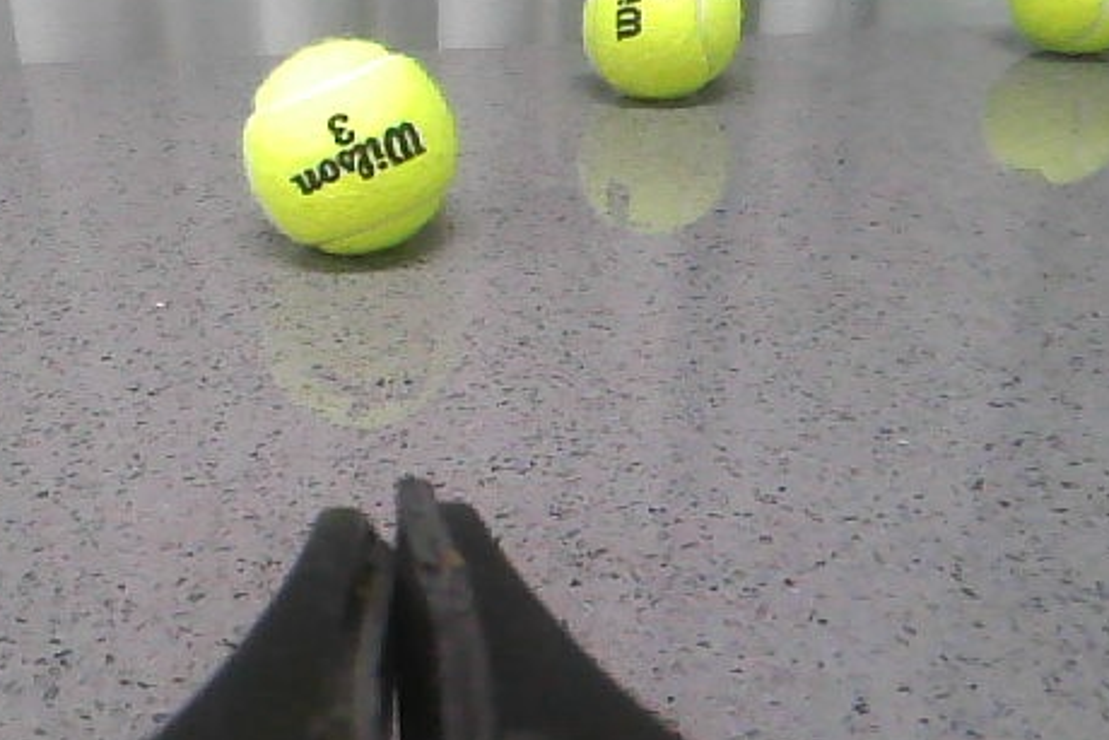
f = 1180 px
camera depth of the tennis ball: 36 centimetres
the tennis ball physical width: 7 centimetres
